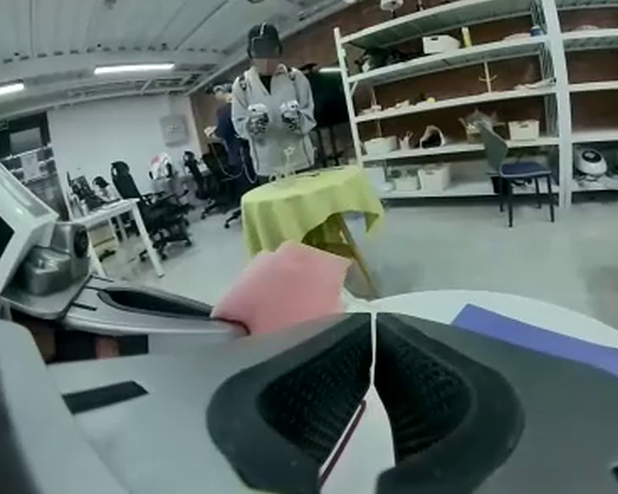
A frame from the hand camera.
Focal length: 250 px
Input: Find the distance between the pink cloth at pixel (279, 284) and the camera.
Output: about 0.6 ft
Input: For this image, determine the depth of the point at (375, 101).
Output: about 8.4 ft
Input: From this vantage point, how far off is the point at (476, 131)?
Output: about 5.3 ft
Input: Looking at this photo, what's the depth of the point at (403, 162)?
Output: about 8.9 ft
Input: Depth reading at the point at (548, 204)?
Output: about 5.0 ft
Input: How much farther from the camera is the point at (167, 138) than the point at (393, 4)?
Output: about 11.2 ft
